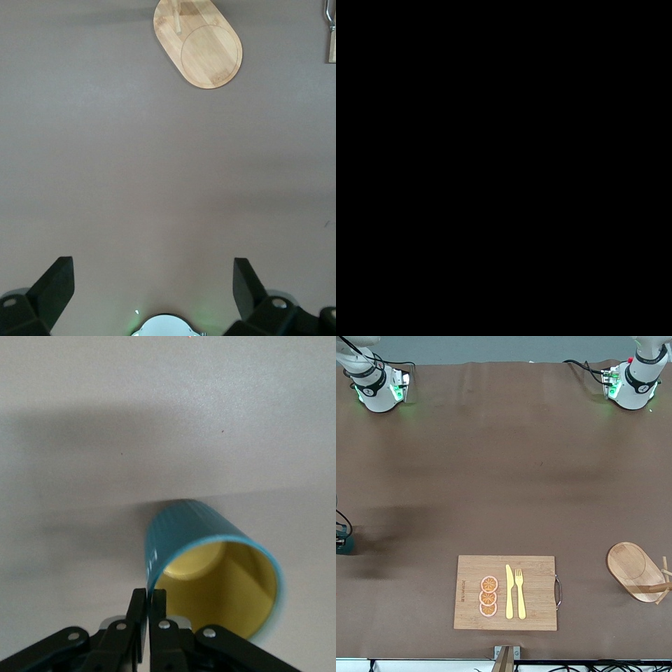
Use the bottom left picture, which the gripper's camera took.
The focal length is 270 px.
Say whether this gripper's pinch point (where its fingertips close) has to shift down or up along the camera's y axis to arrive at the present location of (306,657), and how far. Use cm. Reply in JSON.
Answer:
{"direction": "down", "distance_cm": 11.0}

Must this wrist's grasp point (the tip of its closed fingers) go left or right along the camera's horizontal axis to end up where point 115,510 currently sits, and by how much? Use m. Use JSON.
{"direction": "left", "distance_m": 0.033}

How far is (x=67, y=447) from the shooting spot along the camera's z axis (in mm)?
212

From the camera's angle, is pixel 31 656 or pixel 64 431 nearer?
pixel 31 656

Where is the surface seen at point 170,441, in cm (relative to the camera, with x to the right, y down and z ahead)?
(0.2, -4.9, 21.4)

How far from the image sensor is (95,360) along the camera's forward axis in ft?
0.634

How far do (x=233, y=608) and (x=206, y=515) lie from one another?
0.235ft

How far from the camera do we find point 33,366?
19.2 centimetres

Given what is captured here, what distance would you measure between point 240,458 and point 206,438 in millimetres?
32

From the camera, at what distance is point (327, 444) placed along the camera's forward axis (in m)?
0.221

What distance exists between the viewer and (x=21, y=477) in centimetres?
21.8

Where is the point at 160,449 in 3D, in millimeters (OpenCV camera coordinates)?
(-6, -44, 216)

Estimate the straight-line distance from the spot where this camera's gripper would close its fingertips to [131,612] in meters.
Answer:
0.034

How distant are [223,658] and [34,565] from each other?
0.670ft

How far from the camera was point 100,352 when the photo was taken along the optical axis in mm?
192

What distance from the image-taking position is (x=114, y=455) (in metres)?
0.216

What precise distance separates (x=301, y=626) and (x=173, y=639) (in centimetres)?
23.7

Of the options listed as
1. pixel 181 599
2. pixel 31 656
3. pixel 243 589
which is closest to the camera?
pixel 31 656

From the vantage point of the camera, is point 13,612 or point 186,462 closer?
point 186,462

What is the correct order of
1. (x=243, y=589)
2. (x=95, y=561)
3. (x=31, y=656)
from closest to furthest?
(x=31, y=656)
(x=243, y=589)
(x=95, y=561)

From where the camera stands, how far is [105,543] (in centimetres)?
24.0

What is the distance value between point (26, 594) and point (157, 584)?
0.422ft

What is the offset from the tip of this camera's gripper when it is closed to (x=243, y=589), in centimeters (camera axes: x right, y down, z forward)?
(6.7, 0.4, 3.8)

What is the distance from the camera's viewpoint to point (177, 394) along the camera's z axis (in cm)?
20.3

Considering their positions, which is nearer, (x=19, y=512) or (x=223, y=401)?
(x=223, y=401)

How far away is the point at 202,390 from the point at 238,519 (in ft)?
0.367

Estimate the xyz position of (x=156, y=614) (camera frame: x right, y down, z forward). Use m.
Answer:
(-0.006, 0.053, 0.130)
